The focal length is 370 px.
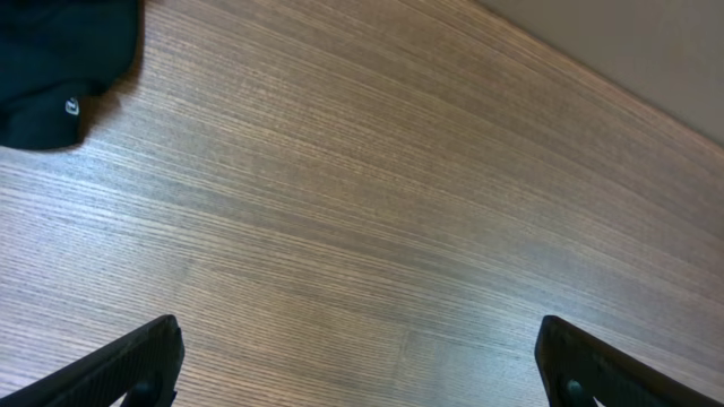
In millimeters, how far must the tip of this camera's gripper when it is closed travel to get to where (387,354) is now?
195

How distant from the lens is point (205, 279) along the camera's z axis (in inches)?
9.55

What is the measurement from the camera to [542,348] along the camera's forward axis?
94 mm

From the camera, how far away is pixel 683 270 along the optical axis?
1.209ft

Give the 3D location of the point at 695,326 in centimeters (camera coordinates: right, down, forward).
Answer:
(33.5, 12.3, 36.6)

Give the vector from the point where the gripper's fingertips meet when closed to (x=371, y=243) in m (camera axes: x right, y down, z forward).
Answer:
(0.007, -0.004, 0.182)

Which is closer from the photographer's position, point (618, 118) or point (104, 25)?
point (104, 25)

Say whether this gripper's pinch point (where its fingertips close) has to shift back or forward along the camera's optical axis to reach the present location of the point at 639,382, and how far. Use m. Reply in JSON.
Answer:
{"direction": "back", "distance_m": 0.033}

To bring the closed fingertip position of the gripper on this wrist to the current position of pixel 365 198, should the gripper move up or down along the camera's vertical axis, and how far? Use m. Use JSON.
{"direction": "up", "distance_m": 0.038}

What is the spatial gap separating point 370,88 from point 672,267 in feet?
1.147

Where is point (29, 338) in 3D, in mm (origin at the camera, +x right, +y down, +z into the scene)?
(-195, 78, 213)

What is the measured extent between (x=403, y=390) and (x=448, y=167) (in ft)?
0.579

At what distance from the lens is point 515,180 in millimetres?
319

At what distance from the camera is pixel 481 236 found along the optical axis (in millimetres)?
305

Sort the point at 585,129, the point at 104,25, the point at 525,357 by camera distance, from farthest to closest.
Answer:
the point at 585,129 → the point at 525,357 → the point at 104,25

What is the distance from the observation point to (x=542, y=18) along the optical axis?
12.53 inches

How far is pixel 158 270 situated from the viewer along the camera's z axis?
235mm

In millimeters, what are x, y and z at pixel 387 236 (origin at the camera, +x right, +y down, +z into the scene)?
(19, 25, 281)

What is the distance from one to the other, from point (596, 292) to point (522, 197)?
4.57 inches

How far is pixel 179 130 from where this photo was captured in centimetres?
24.7

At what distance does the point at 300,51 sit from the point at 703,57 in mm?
330

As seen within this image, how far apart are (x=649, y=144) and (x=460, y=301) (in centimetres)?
26.7

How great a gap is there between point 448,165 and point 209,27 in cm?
20.6

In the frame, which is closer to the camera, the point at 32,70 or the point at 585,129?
the point at 32,70

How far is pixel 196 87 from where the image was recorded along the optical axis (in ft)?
0.827

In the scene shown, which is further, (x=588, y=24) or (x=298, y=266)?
(x=588, y=24)

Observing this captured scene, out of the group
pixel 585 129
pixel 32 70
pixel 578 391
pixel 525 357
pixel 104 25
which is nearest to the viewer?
pixel 578 391
